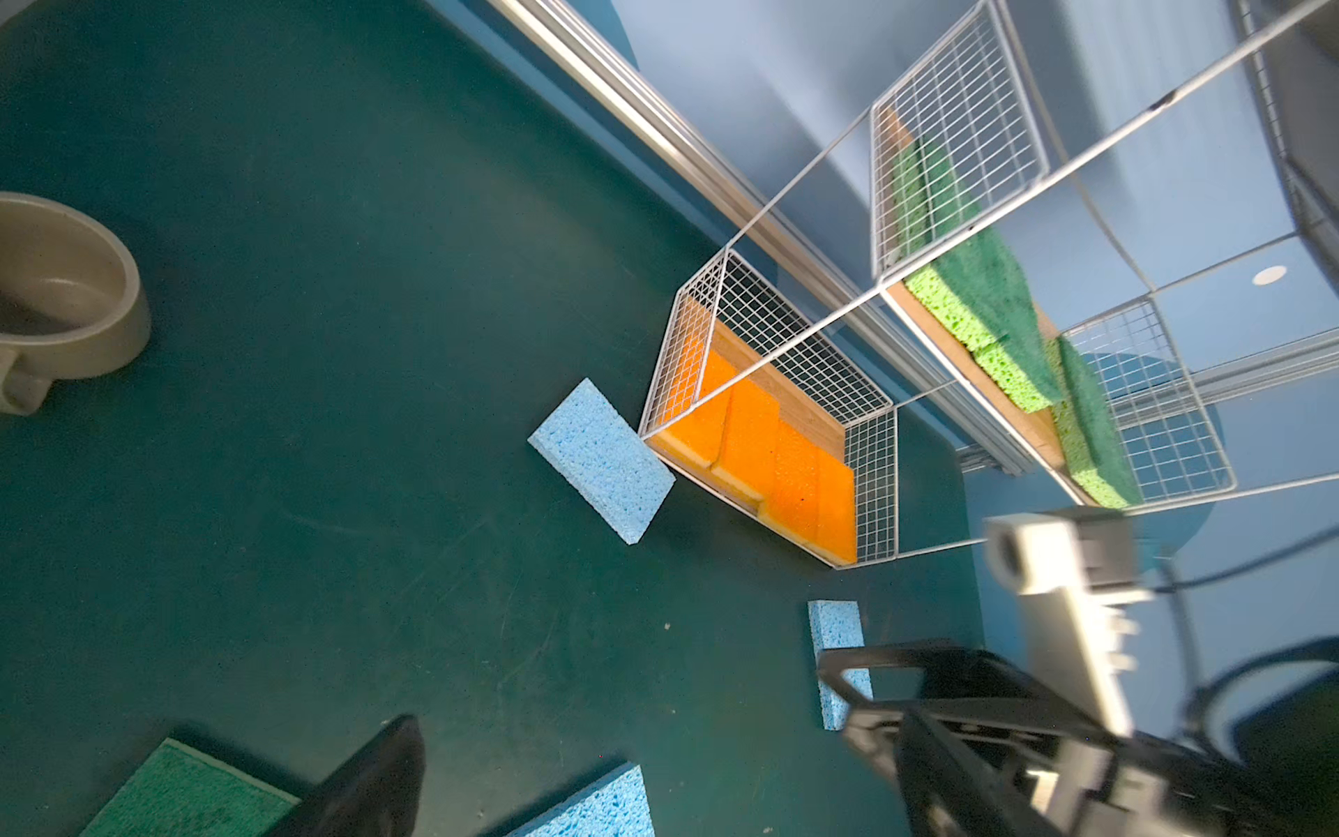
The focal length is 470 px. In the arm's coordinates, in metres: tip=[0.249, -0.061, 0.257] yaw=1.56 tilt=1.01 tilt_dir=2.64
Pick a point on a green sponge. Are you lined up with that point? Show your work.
Green sponge: at (1090, 437)
Where the gripper would land, going straight down: (416, 668)
Offset right in the picture ≈ 0.353 m
Offset up in the picture ≈ 0.134 m
Picture right, in the arm's axes = (cos(yaw), sin(yaw)) = (cos(1.56), sin(1.56)) = (0.011, 1.000)
Picture up, in the arm's axes = (-sin(yaw), cos(yaw)) = (-1.000, 0.011)
Move = offset right · picture right + offset up · picture up = 0.353 · (0.011, 1.000) + 0.134 · (-1.000, 0.011) = (-0.130, 0.354) m
Goal = tip + move = (0.249, -0.061) + (-0.130, 0.354) = (0.119, 0.293) m
Distance to move = √((-0.130)² + 0.354²) = 0.377 m
Lined up (within 0.02 m)? 0.377 ≥ 0.02, so no
